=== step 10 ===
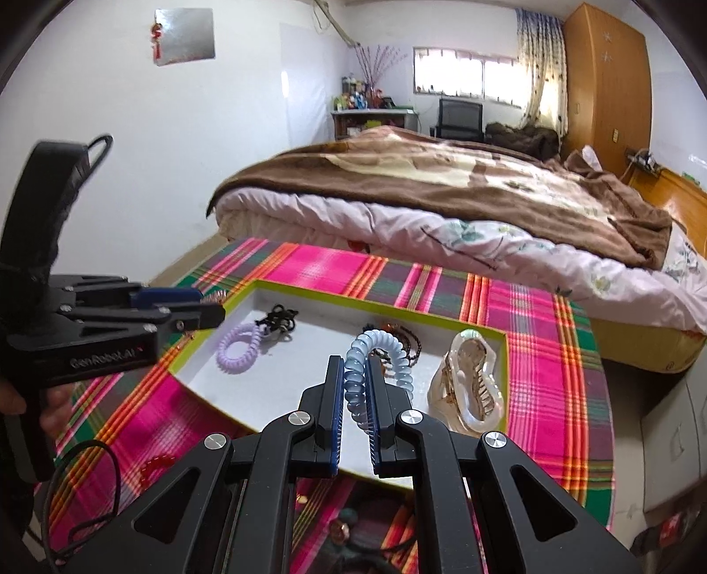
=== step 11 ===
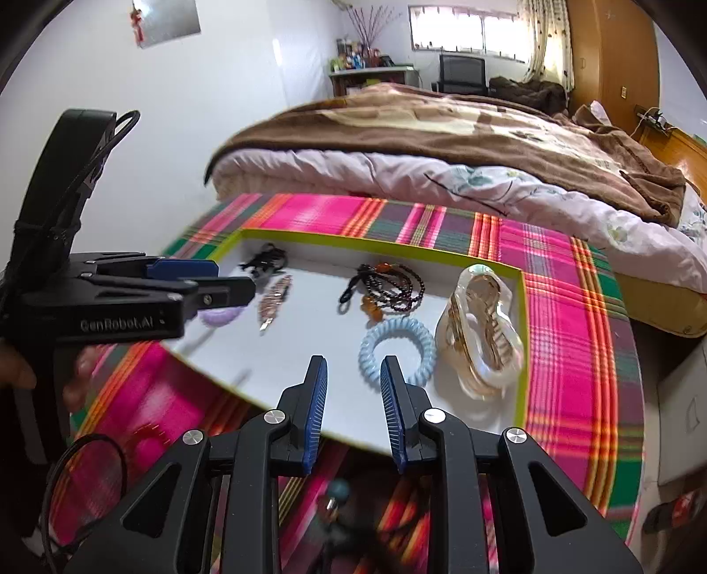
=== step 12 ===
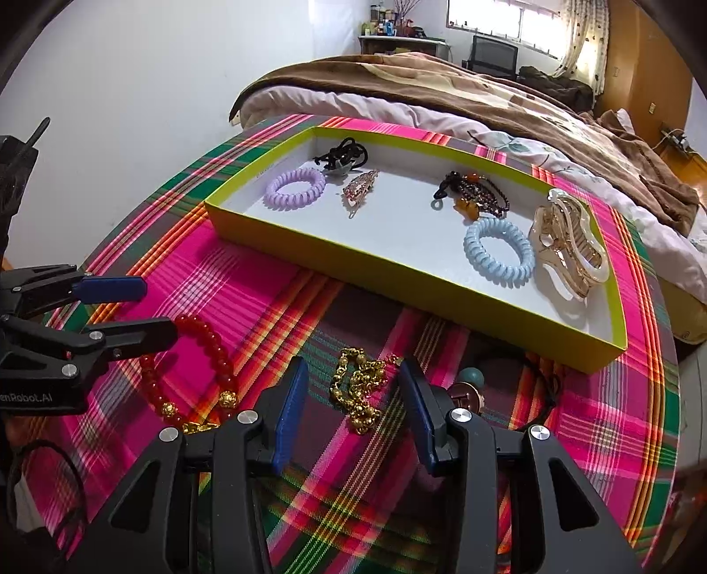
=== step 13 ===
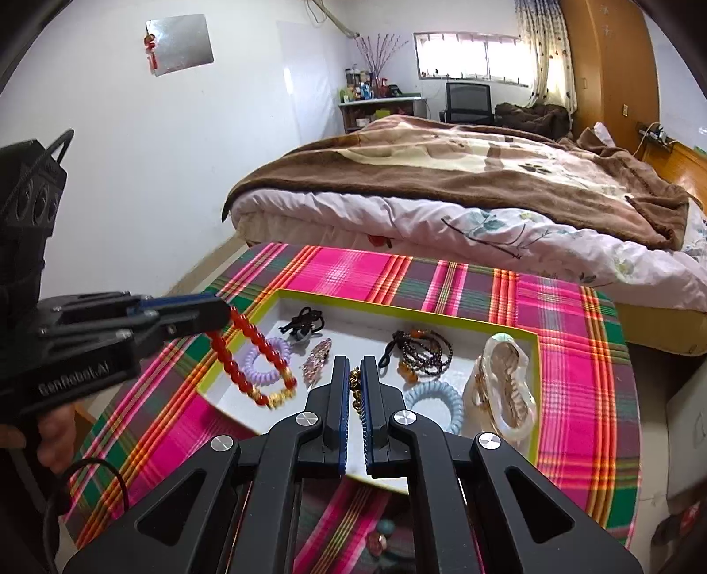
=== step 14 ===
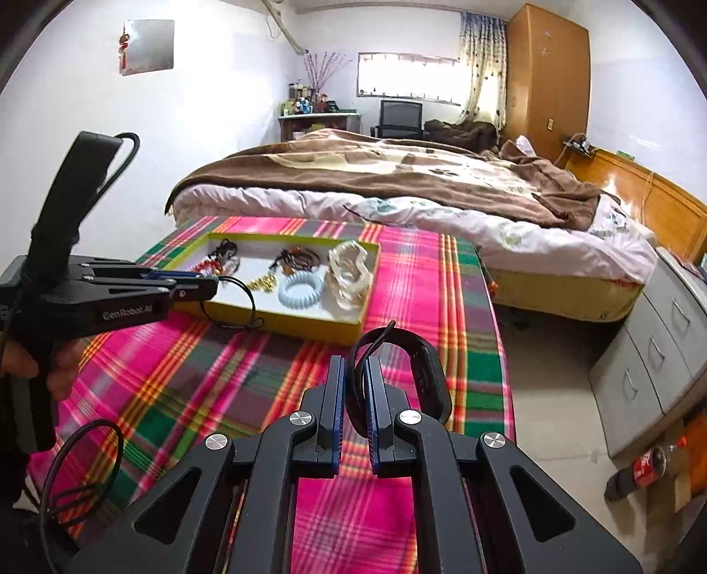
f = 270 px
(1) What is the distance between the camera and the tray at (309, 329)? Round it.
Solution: 25 cm
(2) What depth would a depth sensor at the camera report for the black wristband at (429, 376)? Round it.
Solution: 13 cm
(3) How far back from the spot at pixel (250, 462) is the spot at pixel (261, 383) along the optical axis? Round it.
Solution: 16 cm
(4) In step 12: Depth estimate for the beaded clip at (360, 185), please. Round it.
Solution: 21 cm
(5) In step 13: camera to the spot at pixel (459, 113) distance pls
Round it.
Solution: 202 cm
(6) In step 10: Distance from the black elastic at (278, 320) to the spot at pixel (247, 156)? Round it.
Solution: 169 cm
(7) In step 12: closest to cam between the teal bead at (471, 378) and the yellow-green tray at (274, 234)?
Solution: the teal bead
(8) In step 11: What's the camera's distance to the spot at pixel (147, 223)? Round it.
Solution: 106 cm
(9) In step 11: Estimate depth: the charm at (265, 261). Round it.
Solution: 25 cm
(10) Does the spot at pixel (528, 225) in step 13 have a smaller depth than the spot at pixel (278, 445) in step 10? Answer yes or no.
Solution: no
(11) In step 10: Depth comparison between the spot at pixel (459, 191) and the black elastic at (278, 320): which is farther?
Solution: the spot at pixel (459, 191)
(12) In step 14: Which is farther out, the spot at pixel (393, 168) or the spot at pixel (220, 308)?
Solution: the spot at pixel (393, 168)
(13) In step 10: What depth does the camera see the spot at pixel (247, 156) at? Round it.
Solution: 155 cm
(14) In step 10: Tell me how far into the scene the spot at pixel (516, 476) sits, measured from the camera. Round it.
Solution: 5 cm
